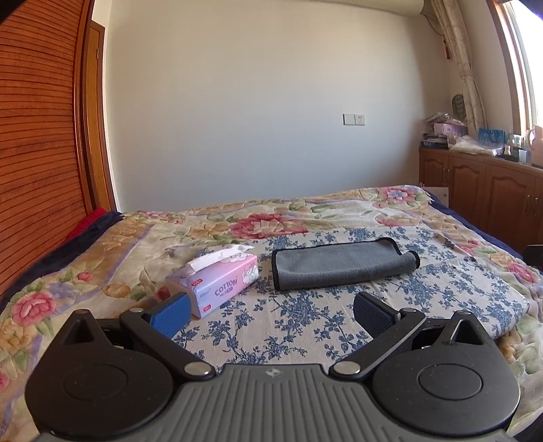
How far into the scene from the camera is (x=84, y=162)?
2.468ft

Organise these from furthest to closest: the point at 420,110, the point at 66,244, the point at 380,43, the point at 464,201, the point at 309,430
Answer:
the point at 420,110
the point at 380,43
the point at 464,201
the point at 66,244
the point at 309,430

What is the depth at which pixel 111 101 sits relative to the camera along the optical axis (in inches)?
57.65

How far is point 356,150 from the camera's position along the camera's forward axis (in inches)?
67.73

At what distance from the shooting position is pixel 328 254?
0.553m

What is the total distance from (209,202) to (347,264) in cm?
148.9

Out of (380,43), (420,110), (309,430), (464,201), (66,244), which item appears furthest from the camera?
(420,110)

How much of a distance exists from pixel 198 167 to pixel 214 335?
5.210 feet

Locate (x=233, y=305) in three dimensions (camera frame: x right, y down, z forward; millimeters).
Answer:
(-67, 118, 409)

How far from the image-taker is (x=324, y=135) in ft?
5.508

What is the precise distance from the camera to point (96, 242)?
2.163 ft

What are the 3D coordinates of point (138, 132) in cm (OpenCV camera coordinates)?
(-101.1, -77.0, 158.3)

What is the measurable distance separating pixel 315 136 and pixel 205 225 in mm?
1157

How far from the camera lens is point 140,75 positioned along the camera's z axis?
4.661 feet

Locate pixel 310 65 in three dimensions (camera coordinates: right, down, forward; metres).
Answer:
(0.258, -1.203, 1.487)

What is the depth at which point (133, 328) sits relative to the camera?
0.077 m

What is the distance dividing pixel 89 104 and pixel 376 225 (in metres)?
1.978

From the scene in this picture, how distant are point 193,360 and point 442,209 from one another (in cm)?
109.3

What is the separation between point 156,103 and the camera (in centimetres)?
151.9

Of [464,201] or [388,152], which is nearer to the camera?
[464,201]

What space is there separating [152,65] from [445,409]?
2107 millimetres

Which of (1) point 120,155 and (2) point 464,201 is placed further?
(1) point 120,155
